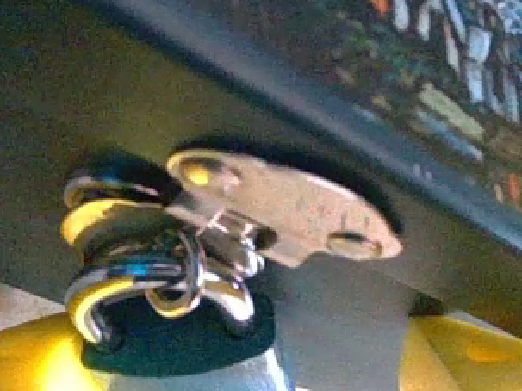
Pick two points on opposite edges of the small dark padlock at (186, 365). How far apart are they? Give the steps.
True size ≈ 2.4 cm
Edges: (88, 368), (281, 363)
Apparent size = √((281 − 88)² + (368 − 363)²) = 193 px
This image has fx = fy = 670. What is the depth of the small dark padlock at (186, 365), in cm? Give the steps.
Depth = focal length × true size / apparent size = 670 × 2.4 / 193 = 8.3 cm
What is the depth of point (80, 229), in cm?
7.5
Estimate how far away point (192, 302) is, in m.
0.07
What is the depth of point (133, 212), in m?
0.07
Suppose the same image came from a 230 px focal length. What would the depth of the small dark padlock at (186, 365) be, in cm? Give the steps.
Depth = focal length × true size / apparent size = 230 × 2.4 / 193 = 2.9 cm
